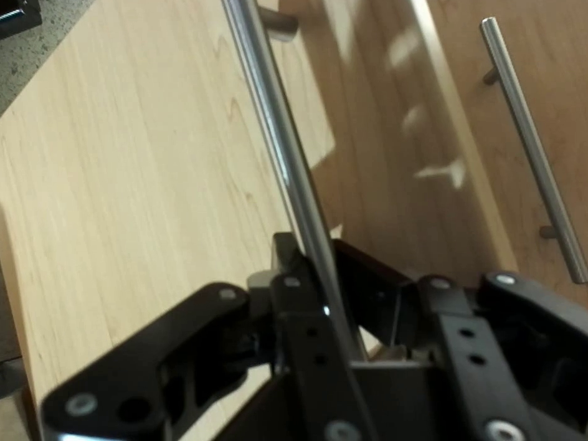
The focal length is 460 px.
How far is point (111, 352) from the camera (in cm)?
9.8
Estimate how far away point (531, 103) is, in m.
0.356
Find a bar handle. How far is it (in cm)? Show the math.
Pixel: (502, 74)
Edges: (480, 24), (576, 283)
Size in pixels = √((576 - 480)² + (283 - 24)²) = 276 px
Actual size ≈ 19.9 cm
Distance = focal length × actual size / size in pixels = 460 × 19.9 / 276 = 33.2 cm
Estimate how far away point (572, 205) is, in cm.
34.8
